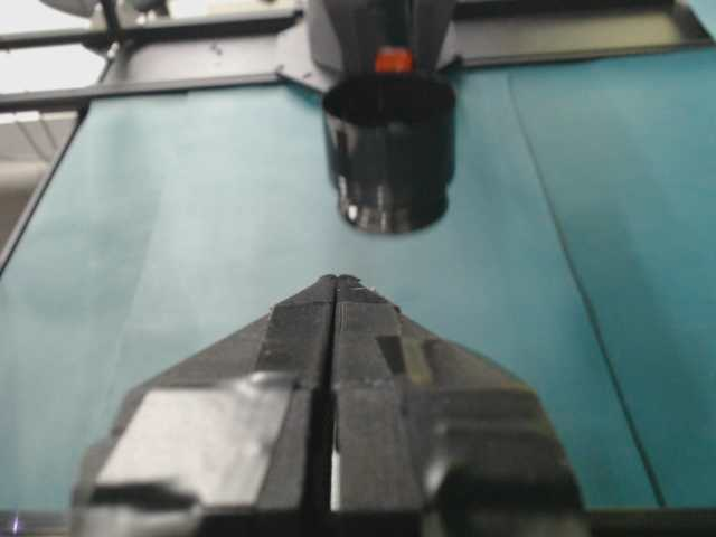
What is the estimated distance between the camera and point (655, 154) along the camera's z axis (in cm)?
64.5

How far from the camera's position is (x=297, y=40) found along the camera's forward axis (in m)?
0.861

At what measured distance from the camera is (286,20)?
3.043 ft

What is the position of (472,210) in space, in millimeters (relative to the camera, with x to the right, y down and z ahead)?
(86, -77, 599)

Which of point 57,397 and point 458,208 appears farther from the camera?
point 458,208

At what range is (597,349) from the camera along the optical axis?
0.473 meters

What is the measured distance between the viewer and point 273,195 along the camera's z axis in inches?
25.06

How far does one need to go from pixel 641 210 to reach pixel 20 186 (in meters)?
0.595

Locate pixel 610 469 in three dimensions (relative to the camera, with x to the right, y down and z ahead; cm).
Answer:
(13.8, 9.8, 40.5)

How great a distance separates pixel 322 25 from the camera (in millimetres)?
787

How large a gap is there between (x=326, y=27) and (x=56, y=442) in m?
0.544

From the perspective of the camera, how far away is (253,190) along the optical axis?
2.116 feet

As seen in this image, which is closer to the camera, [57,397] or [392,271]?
[57,397]

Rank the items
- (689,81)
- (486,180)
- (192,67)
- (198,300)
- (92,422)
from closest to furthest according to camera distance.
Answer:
(92,422) → (198,300) → (486,180) → (689,81) → (192,67)

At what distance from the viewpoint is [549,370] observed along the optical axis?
46.2cm

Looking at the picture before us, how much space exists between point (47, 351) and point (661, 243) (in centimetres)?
47.6

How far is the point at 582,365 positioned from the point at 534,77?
42.5cm
